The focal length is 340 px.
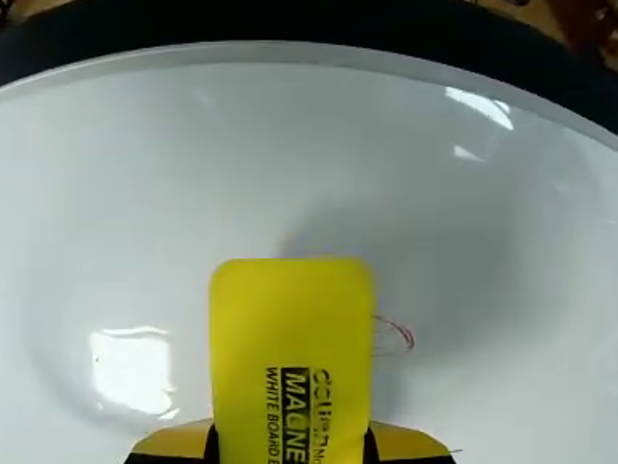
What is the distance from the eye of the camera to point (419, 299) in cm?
16.0

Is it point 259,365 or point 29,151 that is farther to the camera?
point 29,151

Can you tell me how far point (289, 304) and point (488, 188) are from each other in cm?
14.0

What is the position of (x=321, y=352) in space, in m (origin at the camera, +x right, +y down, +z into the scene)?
(0.004, 0.032, 0.085)

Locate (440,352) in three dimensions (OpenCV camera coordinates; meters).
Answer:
(0.069, 0.060, 0.159)

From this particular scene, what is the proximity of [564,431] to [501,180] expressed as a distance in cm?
18.4

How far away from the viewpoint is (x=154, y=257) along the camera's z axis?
0.153 meters

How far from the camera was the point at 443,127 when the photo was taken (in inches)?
6.72

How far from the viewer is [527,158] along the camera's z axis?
0.571ft

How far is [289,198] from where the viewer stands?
6.32 inches

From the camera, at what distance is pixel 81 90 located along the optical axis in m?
0.160

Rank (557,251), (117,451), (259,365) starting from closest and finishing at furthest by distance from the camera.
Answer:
1. (259,365)
2. (117,451)
3. (557,251)

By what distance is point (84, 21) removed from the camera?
0.548 feet

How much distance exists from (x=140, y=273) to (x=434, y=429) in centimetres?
17.7

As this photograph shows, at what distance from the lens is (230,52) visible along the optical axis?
167 mm

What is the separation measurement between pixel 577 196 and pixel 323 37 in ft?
0.622

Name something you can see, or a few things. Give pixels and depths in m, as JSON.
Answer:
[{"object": "yellow eraser", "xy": [291, 384], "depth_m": 0.082}]

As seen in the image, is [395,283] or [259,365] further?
[395,283]
